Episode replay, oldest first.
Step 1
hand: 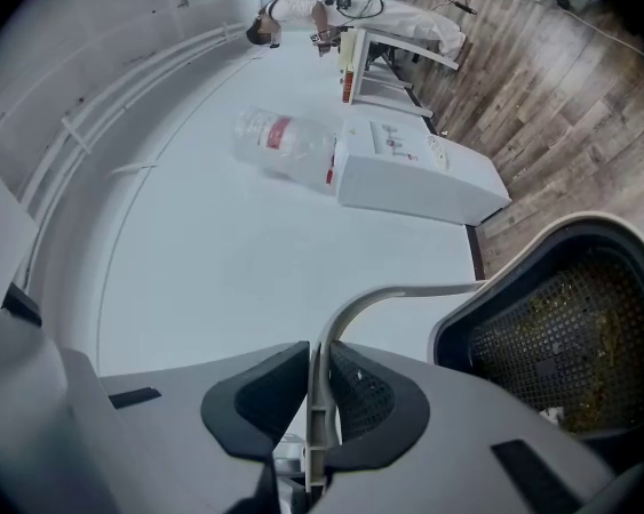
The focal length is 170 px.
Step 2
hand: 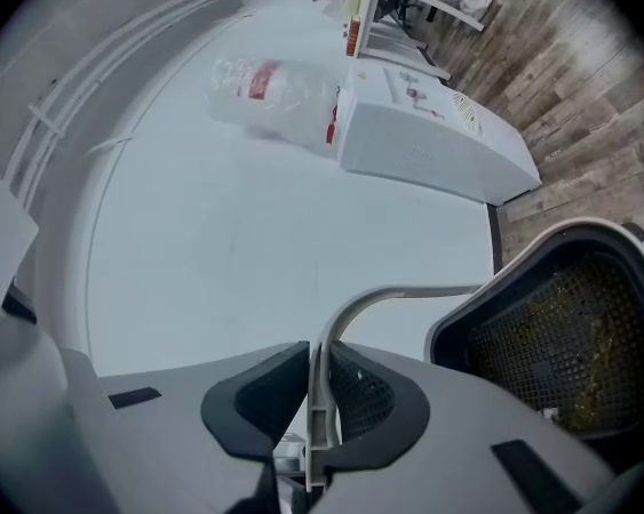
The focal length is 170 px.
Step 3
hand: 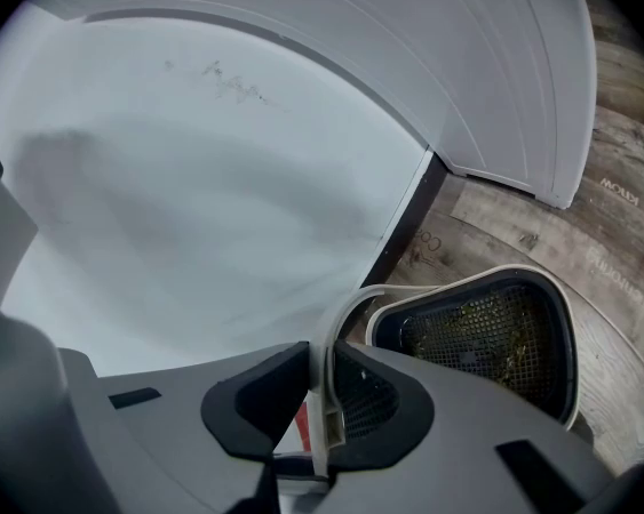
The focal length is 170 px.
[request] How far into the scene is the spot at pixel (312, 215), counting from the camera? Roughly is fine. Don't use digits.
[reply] thirty centimetres
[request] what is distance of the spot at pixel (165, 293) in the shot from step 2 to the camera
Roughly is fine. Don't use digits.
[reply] forty-eight centimetres
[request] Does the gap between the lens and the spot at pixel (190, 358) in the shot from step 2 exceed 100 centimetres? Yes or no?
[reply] no
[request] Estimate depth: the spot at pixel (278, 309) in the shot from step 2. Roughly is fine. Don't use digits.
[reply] fifty-one centimetres
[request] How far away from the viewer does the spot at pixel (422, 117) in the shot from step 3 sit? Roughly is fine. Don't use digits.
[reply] twenty-one centimetres
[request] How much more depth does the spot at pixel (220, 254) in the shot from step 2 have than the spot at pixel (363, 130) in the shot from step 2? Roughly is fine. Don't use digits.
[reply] twelve centimetres
